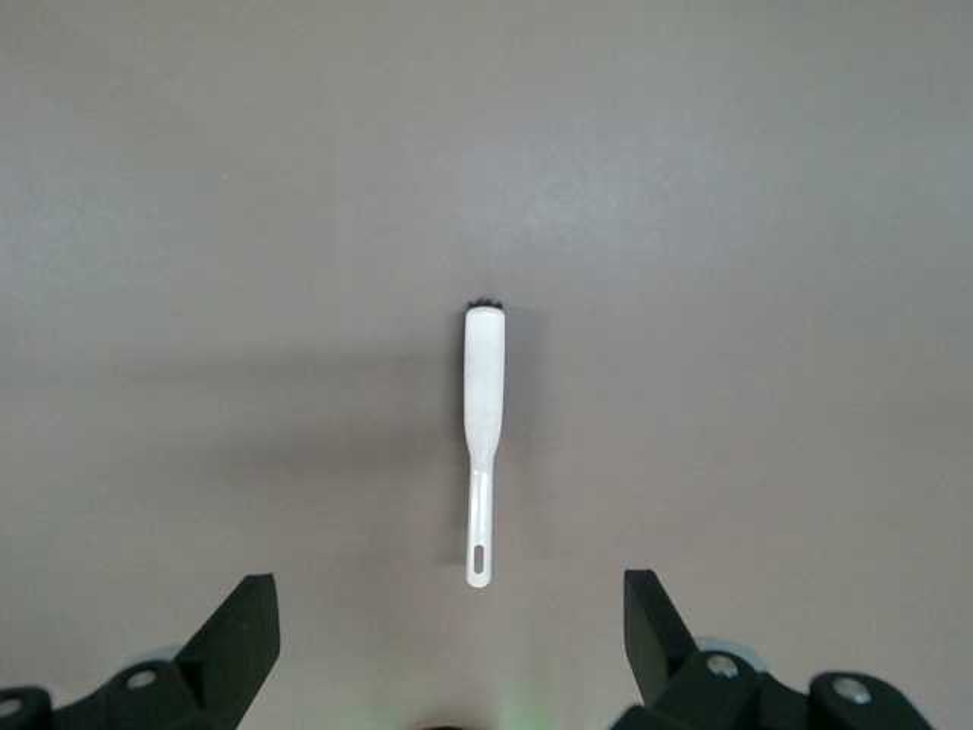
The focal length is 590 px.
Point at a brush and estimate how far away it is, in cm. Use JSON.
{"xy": [484, 411], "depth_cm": 58.3}
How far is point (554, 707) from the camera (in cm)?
70.4
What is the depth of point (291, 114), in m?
0.57
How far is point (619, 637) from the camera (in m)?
0.69
